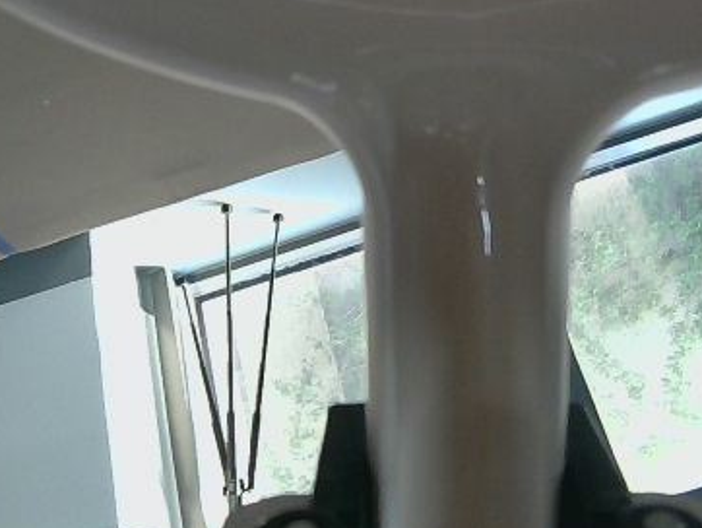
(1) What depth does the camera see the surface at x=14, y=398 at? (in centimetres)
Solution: 126.1
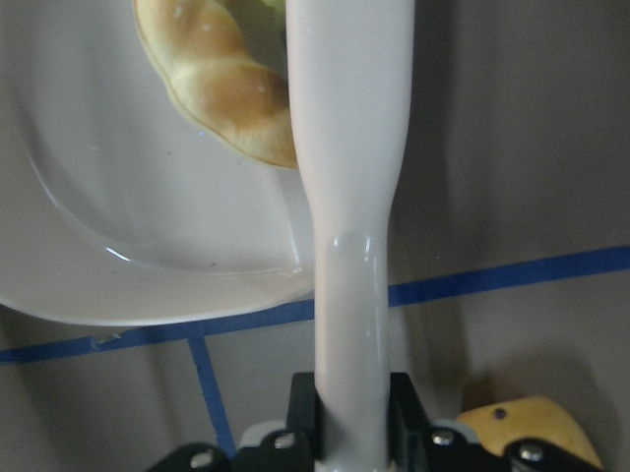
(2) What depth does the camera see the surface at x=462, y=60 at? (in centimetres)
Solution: 18.2
